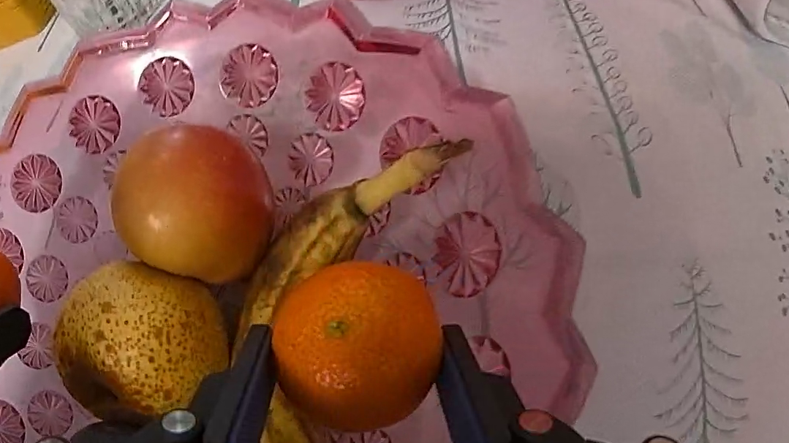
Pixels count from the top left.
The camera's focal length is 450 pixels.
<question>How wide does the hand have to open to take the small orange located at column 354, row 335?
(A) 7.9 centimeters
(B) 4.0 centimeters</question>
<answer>B</answer>
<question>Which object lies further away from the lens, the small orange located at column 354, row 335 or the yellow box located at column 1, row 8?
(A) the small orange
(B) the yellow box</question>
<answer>B</answer>
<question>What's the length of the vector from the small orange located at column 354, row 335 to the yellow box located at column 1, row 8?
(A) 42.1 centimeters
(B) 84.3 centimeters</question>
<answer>A</answer>
